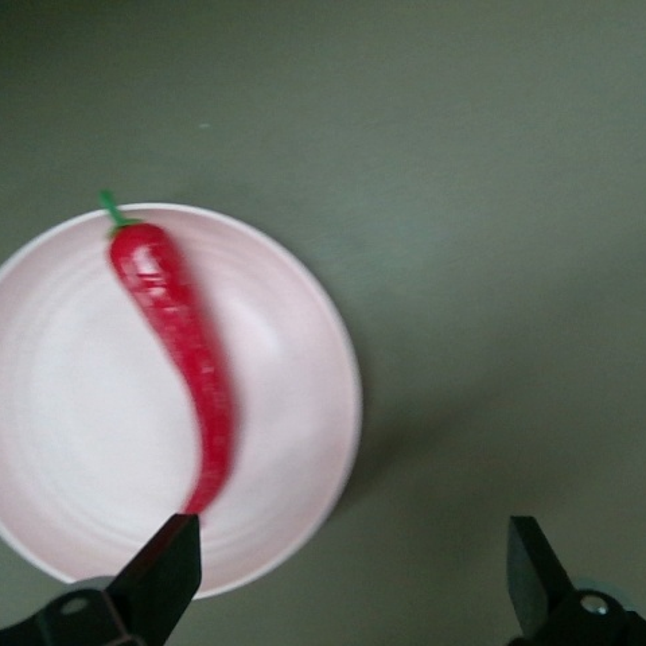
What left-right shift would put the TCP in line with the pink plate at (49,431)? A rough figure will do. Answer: Something like 17 centimetres to the left.
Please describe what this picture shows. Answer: The picture shows a red chili pepper with a green stem lying on a pale pink plate on a plain greyish-green surface, with two dark gripper jaws visible at the bottom edge.
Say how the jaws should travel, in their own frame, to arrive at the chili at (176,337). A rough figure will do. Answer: I'd say 9 centimetres to the left, 5 centimetres up and 9 centimetres forward.
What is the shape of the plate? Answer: Round
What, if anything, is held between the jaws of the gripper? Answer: Nothing is held between the jaws of the gripper.
